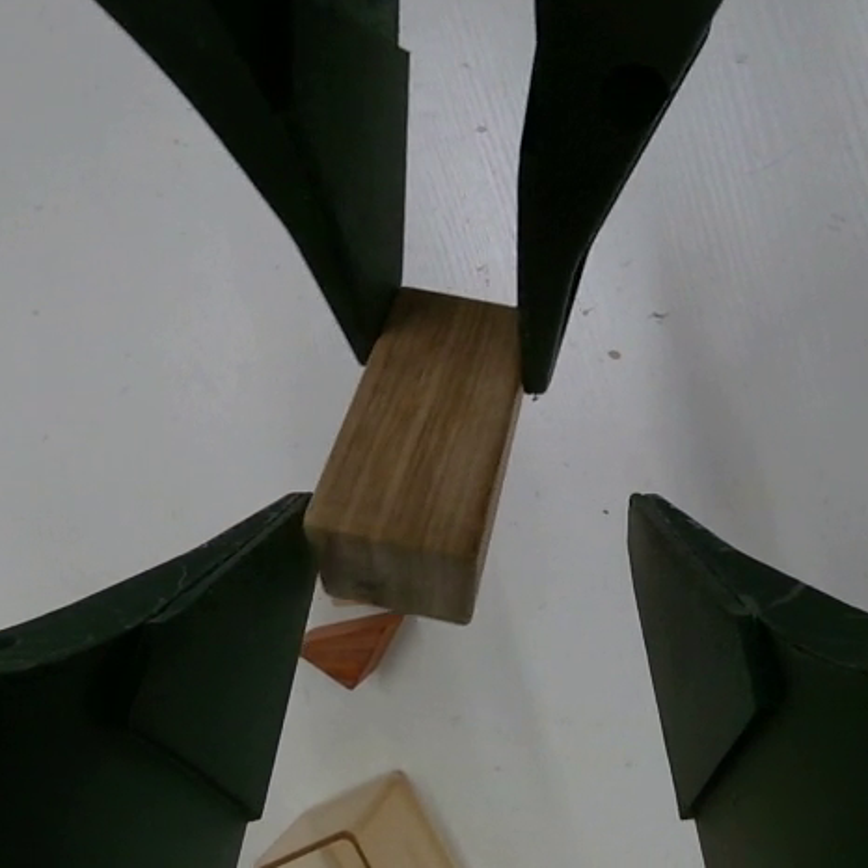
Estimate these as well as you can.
[INFO] est. length of the longer tan cuboid seen at <403, 509> (millimeters): 65
[INFO] the longer tan cuboid seen at <403, 509> span across (millimeters): 31
[INFO] less depth (the tan wooden cuboid seen at <373, 826> vs the longer tan cuboid seen at <403, 509>): longer tan cuboid
